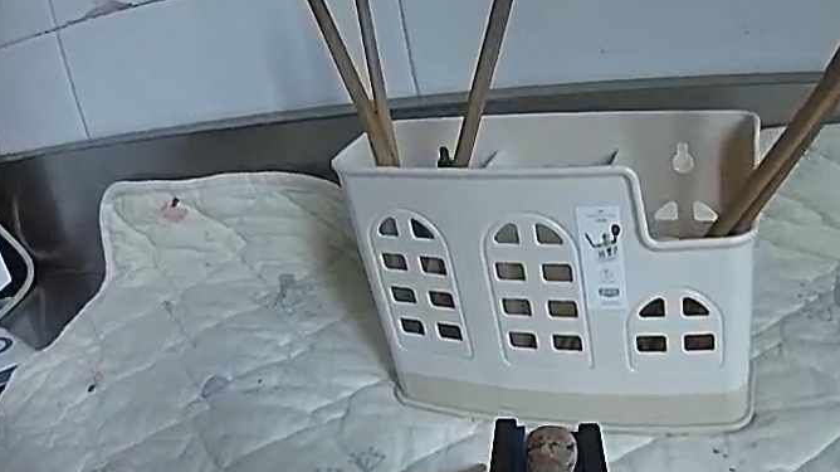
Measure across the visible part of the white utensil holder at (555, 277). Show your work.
True span ~ 18.7 cm
Opposite edges: (366, 270), (751, 270)
Apparent span = 751 - 366 = 385 px
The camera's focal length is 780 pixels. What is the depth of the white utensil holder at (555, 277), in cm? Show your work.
Distance = focal length * true span / apparent span = 780 * 18.7 / 385 = 37.9 cm
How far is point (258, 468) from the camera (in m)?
0.381
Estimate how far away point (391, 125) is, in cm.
39.7
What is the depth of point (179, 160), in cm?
58.4
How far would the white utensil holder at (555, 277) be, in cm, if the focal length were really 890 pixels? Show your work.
Distance = focal length * true span / apparent span = 890 * 18.7 / 385 = 43.2 cm
